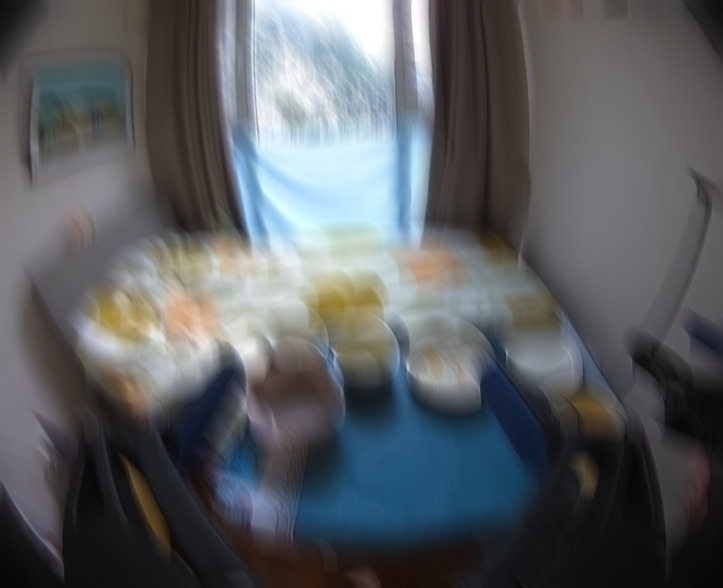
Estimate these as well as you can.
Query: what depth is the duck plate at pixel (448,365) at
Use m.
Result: 0.528
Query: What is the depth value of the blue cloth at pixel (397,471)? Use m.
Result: 0.347
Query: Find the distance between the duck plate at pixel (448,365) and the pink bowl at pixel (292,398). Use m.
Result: 0.311
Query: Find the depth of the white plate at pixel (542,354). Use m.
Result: 0.517
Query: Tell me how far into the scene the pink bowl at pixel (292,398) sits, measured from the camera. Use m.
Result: 0.451
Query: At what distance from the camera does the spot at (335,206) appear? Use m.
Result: 1.647
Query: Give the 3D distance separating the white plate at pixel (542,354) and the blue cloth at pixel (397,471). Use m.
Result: 0.410
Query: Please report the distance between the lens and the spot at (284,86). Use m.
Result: 1.325
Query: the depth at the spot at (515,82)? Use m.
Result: 1.028
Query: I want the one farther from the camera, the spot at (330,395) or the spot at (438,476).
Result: spot at (330,395)
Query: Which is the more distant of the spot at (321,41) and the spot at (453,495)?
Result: spot at (321,41)
